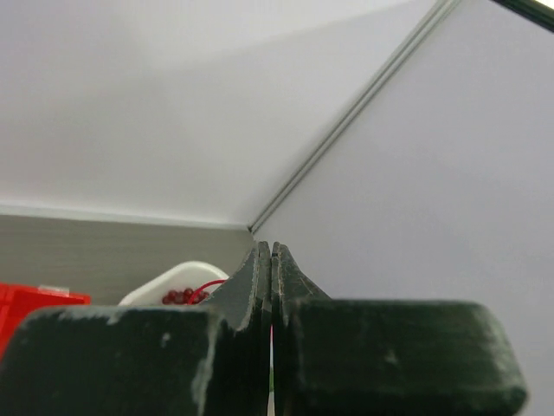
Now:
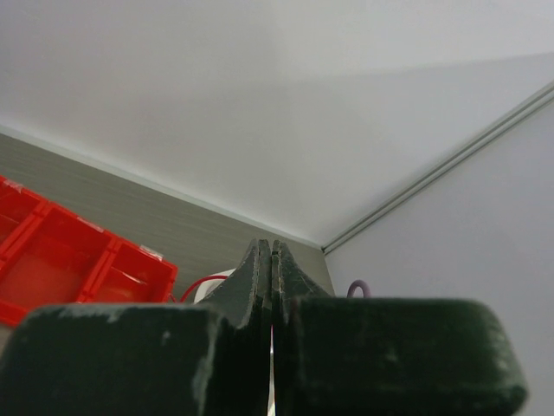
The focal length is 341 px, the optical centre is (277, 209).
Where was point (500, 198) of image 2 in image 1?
[395, 144]
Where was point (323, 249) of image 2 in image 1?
[249, 228]
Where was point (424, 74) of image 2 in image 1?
[298, 39]
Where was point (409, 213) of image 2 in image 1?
[321, 174]
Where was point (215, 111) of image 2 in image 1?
[87, 119]
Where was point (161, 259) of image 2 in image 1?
[68, 293]
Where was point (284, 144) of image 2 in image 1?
[177, 136]
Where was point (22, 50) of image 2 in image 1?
out of view
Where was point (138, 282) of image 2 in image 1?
hidden
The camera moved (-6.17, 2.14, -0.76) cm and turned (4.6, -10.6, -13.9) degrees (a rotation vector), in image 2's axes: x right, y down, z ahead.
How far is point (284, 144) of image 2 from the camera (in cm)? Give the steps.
In image 1: (177, 136)
Lens distortion: small
Corrected for the turn = (177, 136) rotated by (-4.6, 10.6, 13.9) degrees = (259, 152)
Disparity in x = 259 - 284 = -25 px
Pixels from centre = 259 - 277 = -18 px
Depth = (focal length * move right - pixels from centre * move ahead) / disparity = (341 * (-6.17) - (-18) * (-0.76)) / (-25) = (-2103.97 - 13.68) / (-25) = -2117.65 / (-25) = 84.7 cm
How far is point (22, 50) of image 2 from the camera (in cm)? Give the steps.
In image 1: out of view, so can't triangulate
Estimated depth ~ 57.1 cm
